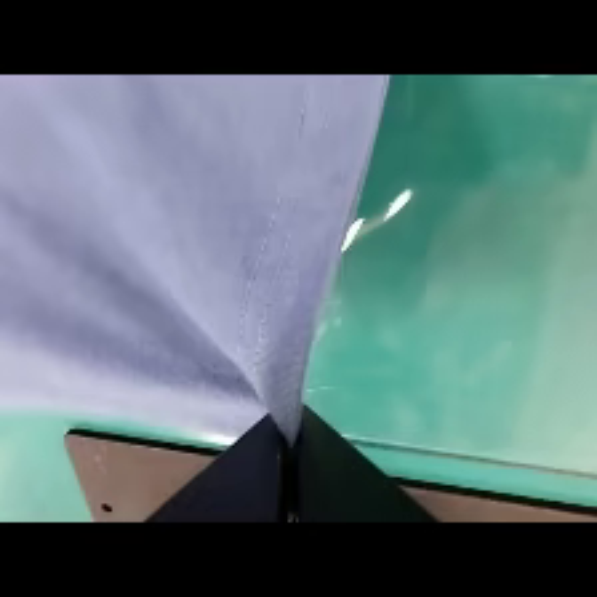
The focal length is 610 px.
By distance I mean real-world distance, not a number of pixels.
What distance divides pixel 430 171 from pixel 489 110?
2.6cm

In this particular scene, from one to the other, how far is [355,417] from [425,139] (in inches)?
5.10

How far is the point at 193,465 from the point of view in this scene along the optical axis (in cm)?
33.6

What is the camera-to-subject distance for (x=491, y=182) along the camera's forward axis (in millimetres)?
203

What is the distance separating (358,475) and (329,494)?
11 millimetres

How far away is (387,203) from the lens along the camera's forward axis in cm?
21.7

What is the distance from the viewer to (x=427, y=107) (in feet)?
0.641

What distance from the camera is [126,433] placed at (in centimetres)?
33.6

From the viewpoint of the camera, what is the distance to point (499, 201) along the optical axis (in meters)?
0.206

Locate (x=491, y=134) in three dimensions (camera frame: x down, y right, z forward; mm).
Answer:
(-63, 74, 195)

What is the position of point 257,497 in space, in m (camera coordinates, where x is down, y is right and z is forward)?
(0.031, 0.000, 0.113)

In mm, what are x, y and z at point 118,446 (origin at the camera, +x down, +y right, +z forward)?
(65, -79, 345)

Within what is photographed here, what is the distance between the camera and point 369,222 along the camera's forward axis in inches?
8.79

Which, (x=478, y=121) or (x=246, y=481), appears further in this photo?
(x=478, y=121)

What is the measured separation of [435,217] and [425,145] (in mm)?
26

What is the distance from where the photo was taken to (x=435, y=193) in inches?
8.28

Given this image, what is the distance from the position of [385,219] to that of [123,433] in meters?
0.193

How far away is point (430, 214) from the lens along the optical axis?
0.215 m
